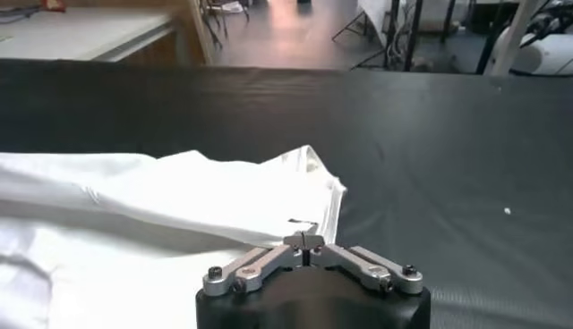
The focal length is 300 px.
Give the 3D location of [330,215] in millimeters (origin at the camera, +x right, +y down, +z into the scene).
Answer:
(40, 45, 284)

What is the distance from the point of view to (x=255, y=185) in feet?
1.01

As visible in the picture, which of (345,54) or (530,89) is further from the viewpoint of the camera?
(345,54)

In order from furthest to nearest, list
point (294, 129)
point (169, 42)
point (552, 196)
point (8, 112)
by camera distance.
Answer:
point (169, 42)
point (8, 112)
point (294, 129)
point (552, 196)

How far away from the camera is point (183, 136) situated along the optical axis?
431 mm

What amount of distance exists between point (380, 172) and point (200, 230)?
0.682 feet

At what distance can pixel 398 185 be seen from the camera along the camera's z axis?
1.065 feet

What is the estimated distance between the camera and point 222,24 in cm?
386.1

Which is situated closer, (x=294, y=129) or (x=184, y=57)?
(x=294, y=129)

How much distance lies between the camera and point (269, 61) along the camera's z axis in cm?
286.8

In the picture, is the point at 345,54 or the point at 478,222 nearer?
the point at 478,222

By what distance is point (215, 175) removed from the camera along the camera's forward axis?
0.32 metres

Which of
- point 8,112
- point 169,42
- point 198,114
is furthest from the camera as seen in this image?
point 169,42

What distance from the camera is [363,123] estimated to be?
0.42m

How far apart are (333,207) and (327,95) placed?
264mm

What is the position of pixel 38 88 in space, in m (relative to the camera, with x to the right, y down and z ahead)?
(-0.517, -0.165, 0.607)

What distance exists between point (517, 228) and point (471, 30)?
3573 millimetres

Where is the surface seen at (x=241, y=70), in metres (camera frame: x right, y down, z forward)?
(-0.098, -0.199, 0.601)

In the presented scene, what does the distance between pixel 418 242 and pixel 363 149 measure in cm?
14.5

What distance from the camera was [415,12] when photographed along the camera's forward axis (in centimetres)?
183.4

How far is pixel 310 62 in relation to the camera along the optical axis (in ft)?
9.12

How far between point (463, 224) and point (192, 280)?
253 millimetres

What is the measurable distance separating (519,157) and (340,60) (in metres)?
2.59
